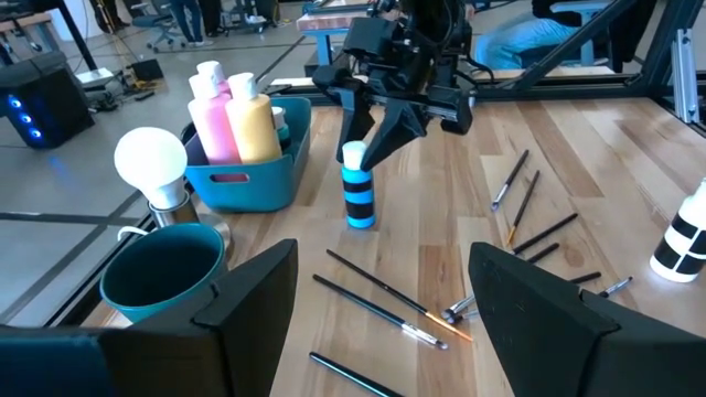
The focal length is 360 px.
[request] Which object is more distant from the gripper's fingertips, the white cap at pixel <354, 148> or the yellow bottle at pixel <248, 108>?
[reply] the yellow bottle
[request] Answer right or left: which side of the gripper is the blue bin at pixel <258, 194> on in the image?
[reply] left
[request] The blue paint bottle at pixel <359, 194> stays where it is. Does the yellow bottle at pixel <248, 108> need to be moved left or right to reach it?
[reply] right
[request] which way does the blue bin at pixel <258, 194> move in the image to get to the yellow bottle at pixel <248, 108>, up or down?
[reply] up
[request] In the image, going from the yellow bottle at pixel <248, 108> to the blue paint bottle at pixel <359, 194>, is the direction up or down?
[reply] down
